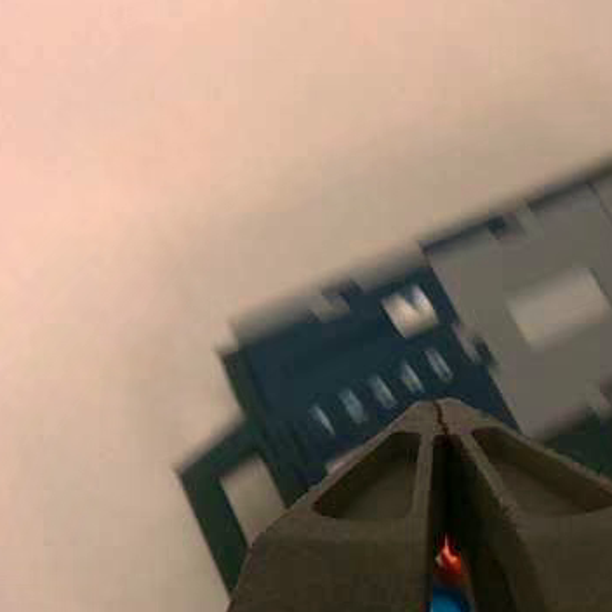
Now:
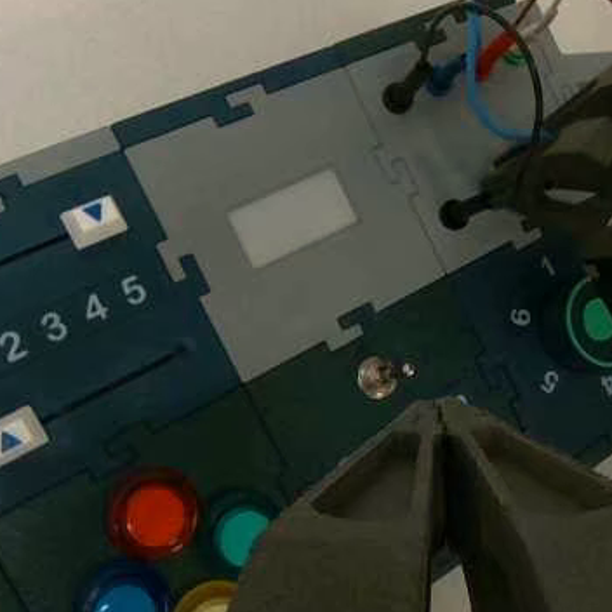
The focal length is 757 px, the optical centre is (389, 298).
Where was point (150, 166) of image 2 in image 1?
[446, 268]
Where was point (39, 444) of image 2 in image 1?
hidden
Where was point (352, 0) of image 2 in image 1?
[584, 140]
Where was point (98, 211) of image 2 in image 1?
[411, 302]
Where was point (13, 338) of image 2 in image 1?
[355, 401]
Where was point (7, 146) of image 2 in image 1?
[324, 269]
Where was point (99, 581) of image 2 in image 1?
hidden
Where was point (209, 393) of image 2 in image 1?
hidden
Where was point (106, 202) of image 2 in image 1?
[418, 297]
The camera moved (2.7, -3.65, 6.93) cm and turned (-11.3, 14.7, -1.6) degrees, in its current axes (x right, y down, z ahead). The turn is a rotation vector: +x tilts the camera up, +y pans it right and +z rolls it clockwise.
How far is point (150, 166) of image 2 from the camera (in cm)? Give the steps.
In image 1: (446, 268)
Lens distortion: small
Without the rotation = (446, 268) rotated by (11.3, -14.7, 1.6) degrees = (251, 112)
Disparity in x = 251 - 150 = 101 px
Pixels from centre = 251 - 389 = -138 px
Depth = (focal length × move right - pixels from centre × move ahead) / disparity = (757 × 2.7 - (-138) × 6.93) / 101 = (2043.9 - (-956.34)) / 101 = 3000.24 / 101 = 29.7 cm
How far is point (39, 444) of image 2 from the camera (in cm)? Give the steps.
In image 1: hidden, so can't triangulate
Estimated depth ≈ 25.9 cm
